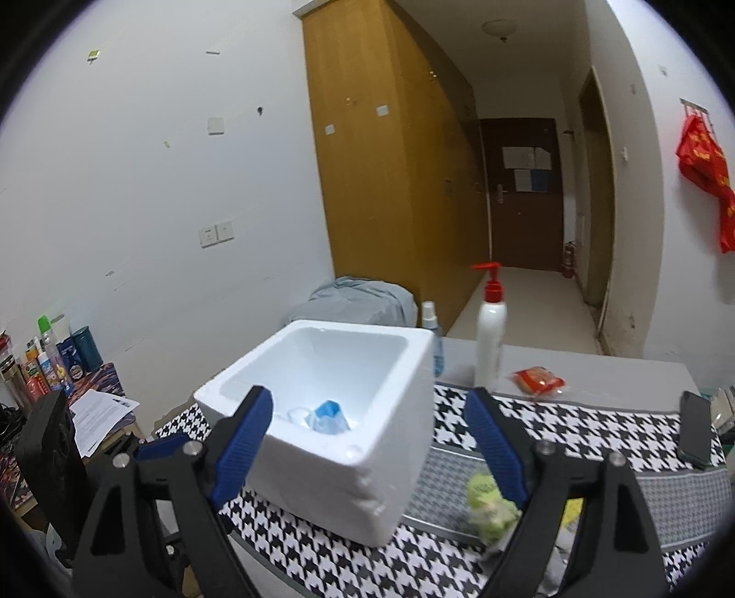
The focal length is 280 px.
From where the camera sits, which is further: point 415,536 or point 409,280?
point 409,280

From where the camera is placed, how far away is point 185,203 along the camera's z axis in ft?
3.111

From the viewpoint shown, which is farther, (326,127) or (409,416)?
(326,127)

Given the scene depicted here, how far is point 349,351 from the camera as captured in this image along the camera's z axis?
0.321m

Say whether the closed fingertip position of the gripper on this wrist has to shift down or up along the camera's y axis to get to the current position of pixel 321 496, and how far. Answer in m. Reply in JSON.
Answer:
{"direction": "down", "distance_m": 0.105}

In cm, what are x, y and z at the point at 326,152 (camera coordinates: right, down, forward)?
(-25.1, -96.9, 150.1)

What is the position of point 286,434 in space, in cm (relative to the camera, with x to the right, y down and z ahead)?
(-5.5, 8.1, 17.0)

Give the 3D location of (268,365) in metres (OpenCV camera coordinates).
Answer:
(-0.109, 0.058, 0.290)

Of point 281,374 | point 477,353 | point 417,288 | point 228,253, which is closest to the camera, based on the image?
point 281,374

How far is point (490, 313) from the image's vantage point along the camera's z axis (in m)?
0.357

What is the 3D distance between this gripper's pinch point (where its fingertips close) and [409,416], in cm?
10.5

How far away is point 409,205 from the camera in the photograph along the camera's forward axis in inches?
54.66

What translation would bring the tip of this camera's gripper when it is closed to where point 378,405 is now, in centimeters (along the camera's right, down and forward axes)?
(0.6, 2.8, 6.1)

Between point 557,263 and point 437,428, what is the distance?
3.772 metres

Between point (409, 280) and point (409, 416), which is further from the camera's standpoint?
point (409, 280)

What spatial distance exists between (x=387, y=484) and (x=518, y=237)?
387.5 centimetres

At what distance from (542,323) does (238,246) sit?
2.289m

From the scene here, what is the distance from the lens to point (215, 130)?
966mm

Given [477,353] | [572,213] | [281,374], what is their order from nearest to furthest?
[281,374] → [477,353] → [572,213]

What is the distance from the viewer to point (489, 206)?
336.5 cm

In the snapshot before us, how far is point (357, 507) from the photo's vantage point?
168 mm

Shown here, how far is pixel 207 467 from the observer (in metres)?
0.070

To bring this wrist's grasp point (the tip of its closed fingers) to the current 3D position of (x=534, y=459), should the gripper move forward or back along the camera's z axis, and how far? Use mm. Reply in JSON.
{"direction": "back", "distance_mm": 58}

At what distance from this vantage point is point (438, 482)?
0.908 feet

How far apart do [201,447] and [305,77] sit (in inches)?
79.18

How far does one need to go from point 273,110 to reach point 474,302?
92.53 inches

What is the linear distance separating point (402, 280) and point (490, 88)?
10.771 ft
